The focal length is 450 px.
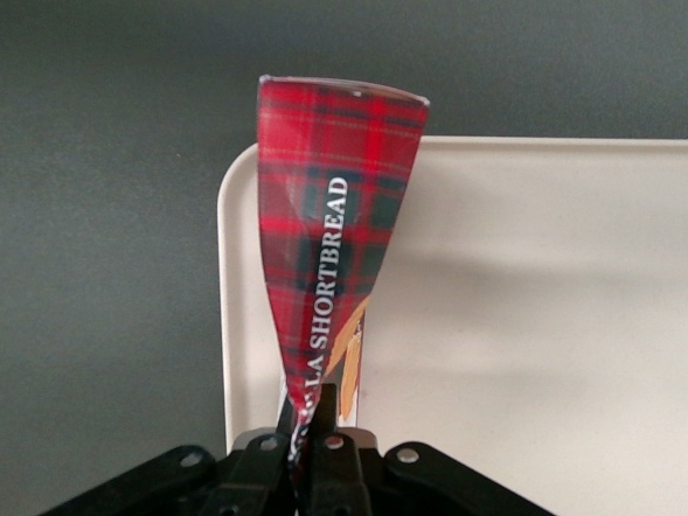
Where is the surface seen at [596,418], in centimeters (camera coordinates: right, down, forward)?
(13.4, 8.5, 23.9)

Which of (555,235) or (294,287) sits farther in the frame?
(555,235)

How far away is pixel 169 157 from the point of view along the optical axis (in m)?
0.211

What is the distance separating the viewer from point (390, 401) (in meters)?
0.227

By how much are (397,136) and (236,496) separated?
83 mm

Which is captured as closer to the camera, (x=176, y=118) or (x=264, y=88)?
(x=264, y=88)

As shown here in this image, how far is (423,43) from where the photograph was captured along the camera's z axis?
0.219 m

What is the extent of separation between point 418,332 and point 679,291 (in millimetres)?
141

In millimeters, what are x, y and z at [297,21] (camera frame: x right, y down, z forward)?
(-22, -111, 212)

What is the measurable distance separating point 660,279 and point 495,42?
0.489 feet

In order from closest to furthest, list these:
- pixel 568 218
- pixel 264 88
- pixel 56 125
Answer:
pixel 264 88 → pixel 56 125 → pixel 568 218

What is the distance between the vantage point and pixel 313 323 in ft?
0.357

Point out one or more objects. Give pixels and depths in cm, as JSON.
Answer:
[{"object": "red cookie box", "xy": [335, 270], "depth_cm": 10.6}]

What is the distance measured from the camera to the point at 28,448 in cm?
21.5

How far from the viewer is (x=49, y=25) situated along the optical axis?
0.659ft

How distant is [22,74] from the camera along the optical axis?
201mm

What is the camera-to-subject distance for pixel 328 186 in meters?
0.101
